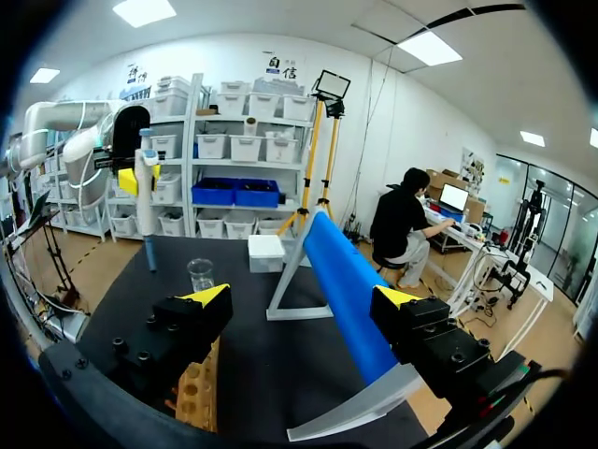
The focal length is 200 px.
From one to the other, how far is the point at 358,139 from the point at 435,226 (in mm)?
1538

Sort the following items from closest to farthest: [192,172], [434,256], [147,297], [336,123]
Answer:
[147,297] → [192,172] → [336,123] → [434,256]

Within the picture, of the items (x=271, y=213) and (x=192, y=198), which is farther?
(x=271, y=213)

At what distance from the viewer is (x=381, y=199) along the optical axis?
1533 millimetres

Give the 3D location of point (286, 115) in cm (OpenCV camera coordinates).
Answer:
(-15.2, -94.1, 163.2)

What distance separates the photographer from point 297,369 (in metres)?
0.29

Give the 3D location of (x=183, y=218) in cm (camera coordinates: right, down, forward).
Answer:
(-125.3, 0.0, 180.2)

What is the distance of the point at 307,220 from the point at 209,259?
1.387 ft

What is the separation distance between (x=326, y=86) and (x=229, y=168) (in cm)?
143.7

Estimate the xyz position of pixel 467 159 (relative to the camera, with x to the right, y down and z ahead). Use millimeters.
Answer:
(3430, -1226, 2900)

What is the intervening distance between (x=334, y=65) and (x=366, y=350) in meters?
2.77

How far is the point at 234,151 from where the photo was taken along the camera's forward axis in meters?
1.59

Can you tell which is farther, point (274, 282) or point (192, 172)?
point (192, 172)

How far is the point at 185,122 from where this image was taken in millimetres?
1415

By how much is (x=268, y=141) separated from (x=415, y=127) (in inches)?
91.66

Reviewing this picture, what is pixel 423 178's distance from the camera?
4.485 ft

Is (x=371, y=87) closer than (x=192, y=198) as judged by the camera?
No

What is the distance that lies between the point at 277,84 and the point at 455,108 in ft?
10.93

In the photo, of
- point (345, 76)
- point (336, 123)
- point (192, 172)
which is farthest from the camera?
point (345, 76)

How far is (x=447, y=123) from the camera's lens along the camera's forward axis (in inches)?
100.36

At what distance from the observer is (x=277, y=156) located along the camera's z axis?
5.719 ft

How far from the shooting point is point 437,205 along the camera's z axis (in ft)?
5.38

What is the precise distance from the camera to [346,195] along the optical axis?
2.61 meters
